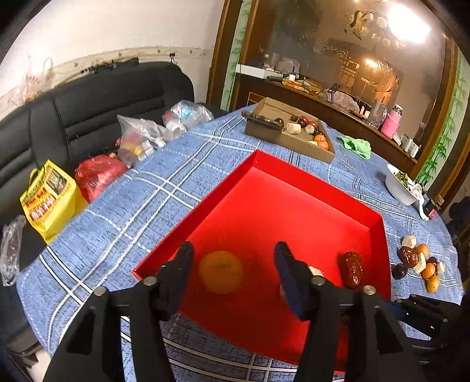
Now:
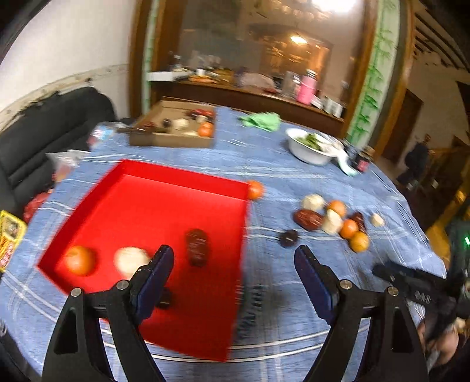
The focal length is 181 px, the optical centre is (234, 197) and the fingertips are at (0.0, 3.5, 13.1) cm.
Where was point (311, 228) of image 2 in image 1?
[410, 265]
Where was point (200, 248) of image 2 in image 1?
[357, 274]
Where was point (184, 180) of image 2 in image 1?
[321, 193]
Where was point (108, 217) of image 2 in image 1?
[238, 213]
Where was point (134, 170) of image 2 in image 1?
[266, 165]
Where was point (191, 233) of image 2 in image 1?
[346, 256]
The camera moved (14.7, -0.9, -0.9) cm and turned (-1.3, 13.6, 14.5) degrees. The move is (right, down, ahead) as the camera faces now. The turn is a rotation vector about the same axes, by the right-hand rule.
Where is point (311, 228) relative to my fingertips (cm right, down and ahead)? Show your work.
Match in image 1: (410, 265)
Lens distortion: too large to triangulate
Estimated depth ≈ 25.3 cm
Right of the camera ≈ 11.6 cm
Down from the camera ≈ 4.6 cm
From the fingertips = (right, down, depth) − fingertips = (11.6, 4.6, 25.3) − (0.0, 3.5, 13.1) = (11.6, 1.1, 12.2) cm
Between the fingers? no
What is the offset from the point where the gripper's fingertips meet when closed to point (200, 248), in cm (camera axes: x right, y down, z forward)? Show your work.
Match in image 1: (357, 274)
Lens distortion: too large to triangulate
Estimated depth ≈ 18.8 cm
Right of the camera ≈ -3.7 cm
Down from the camera ≈ 5.5 cm
From the fingertips = (right, down, depth) − fingertips = (-3.7, 5.5, 18.8) − (0.0, 3.5, 13.1) = (-3.7, 2.0, 5.7) cm
Between the fingers? no
